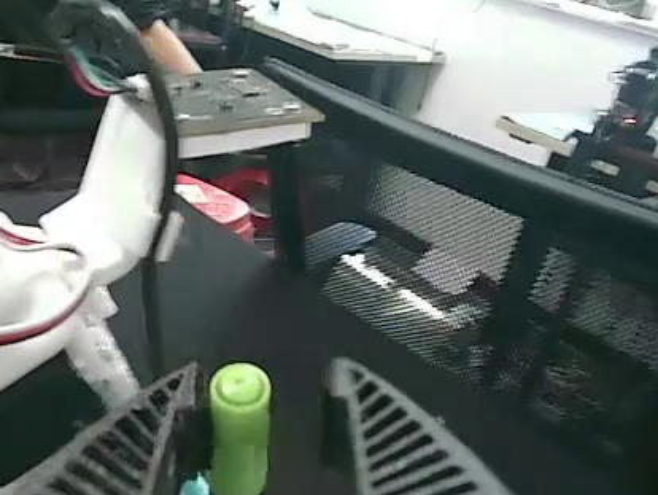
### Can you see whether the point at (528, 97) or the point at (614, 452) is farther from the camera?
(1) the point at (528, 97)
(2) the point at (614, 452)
1

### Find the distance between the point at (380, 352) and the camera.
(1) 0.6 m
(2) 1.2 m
1

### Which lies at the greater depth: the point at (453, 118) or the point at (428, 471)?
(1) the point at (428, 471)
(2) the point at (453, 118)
2

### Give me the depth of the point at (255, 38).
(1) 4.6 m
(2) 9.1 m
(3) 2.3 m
3

